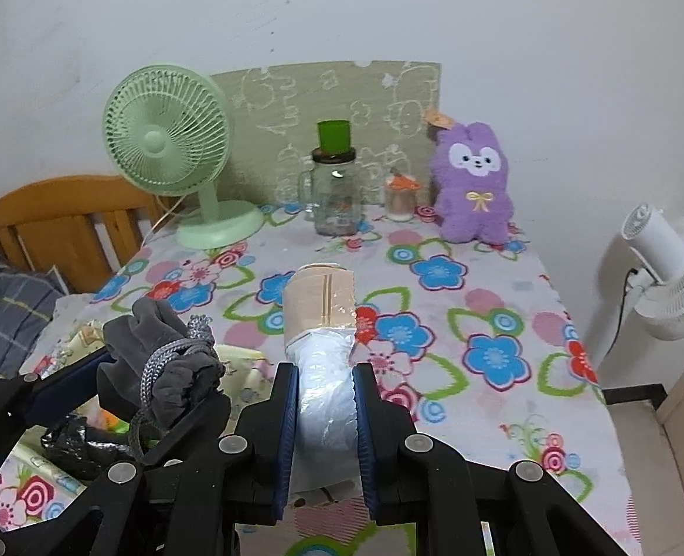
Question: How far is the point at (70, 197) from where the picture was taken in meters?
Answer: I'd estimate 0.723 m.

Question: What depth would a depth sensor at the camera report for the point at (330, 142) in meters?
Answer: I'd estimate 0.523 m.

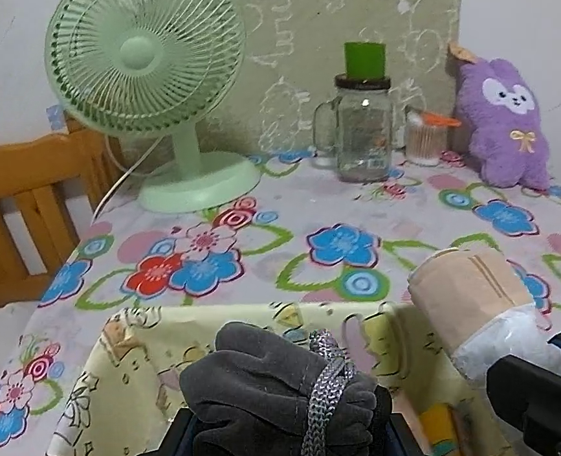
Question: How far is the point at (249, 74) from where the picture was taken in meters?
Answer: I'd estimate 0.587 m.

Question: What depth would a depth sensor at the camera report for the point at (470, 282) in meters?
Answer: I'd estimate 0.115 m.

